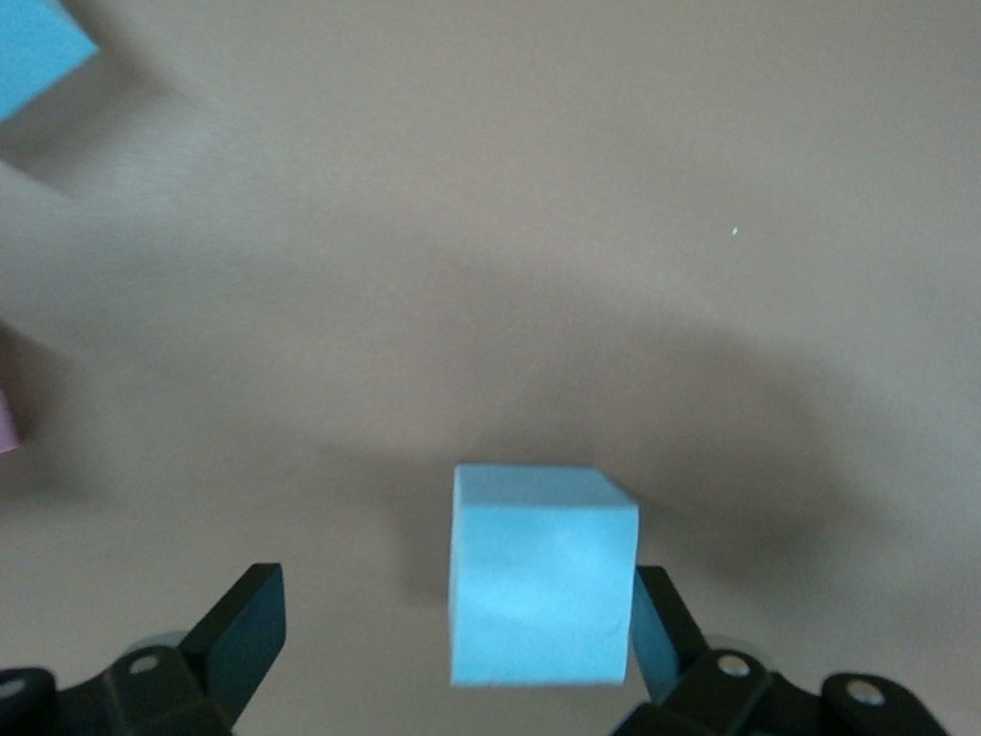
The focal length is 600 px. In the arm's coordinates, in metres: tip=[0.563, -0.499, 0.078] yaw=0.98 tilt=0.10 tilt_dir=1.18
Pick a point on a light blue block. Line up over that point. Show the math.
Light blue block: at (543, 558)
Going straight down, the gripper lands at: (455, 567)
Offset right in the picture ~ 0.028 m
Offset up in the picture ~ 0.002 m
Picture right, in the arm's axes = (cos(yaw), sin(yaw)) = (cos(0.98), sin(0.98)) = (0.557, 0.830)
Picture up, in the arm's axes = (-sin(yaw), cos(yaw)) = (-0.830, 0.557)
Move = offset right * picture right + offset up * picture up = 0.028 * (0.557, 0.830) + 0.002 * (-0.830, 0.557) = (0.014, 0.024) m
Goal = tip + move = (0.563, -0.499) + (0.014, 0.024) = (0.577, -0.475) m
Length of the move = sqrt(0.014**2 + 0.024**2) = 0.028 m
Lined up before the move (within 0.02 m)? 0.028 >= 0.02, so no
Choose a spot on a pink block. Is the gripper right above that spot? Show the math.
Pink block: at (8, 433)
Going straight down, the gripper lands at: (455, 567)
Offset right in the picture ~ -0.171 m
Offset up in the picture ~ 0.038 m
Picture right, in the arm's axes = (cos(yaw), sin(yaw)) = (cos(0.98), sin(0.98)) = (0.557, 0.830)
Picture up, in the arm's axes = (-sin(yaw), cos(yaw)) = (-0.830, 0.557)
Move = offset right * picture right + offset up * picture up = -0.171 * (0.557, 0.830) + 0.038 * (-0.830, 0.557) = (-0.127, -0.121) m
Goal = tip + move = (0.563, -0.499) + (-0.127, -0.121) = (0.436, -0.620) m
Length of the move = sqrt((-0.127)**2 + (-0.121)**2) = 0.175 m
Lined up (within 0.02 m)? 0.175 >= 0.02, so no
